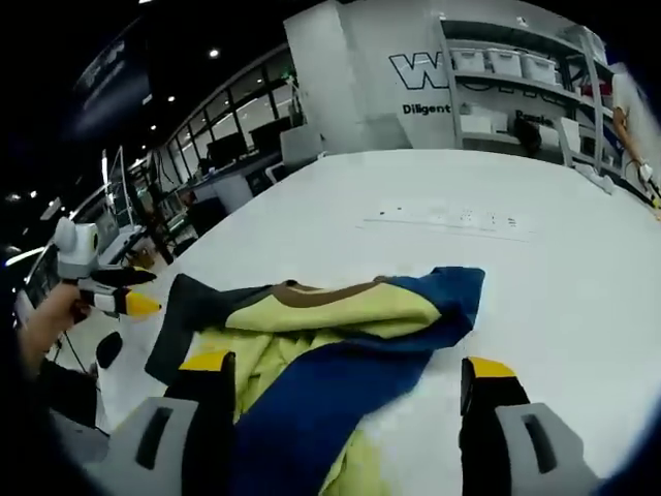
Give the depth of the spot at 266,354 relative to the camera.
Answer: 18.7 centimetres
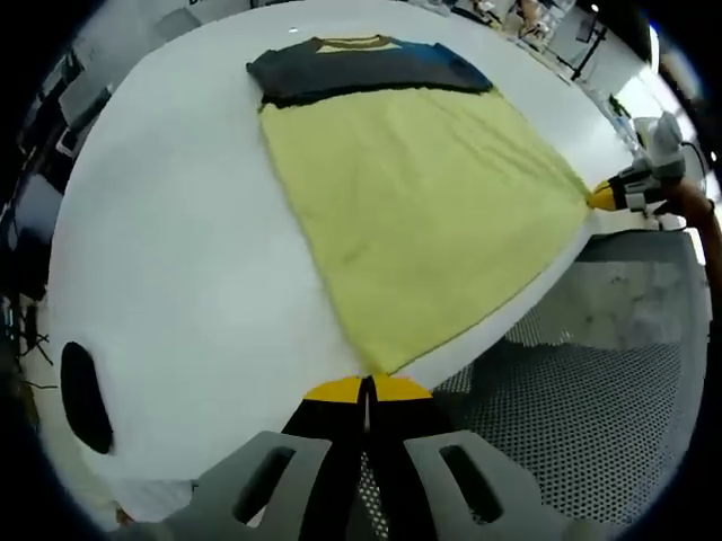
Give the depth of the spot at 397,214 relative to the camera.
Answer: 16.3 centimetres
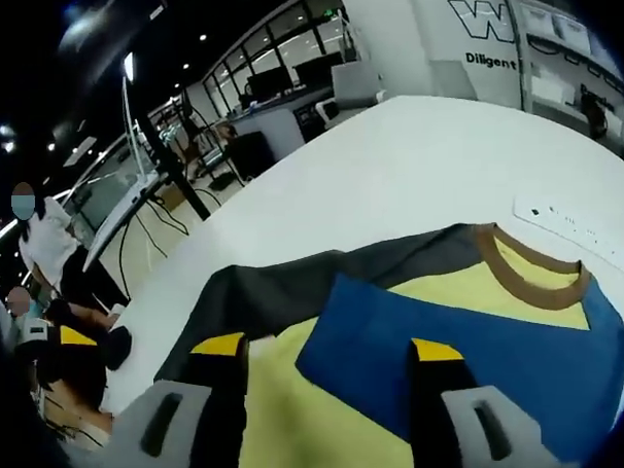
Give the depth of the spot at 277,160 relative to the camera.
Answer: 226.6 centimetres
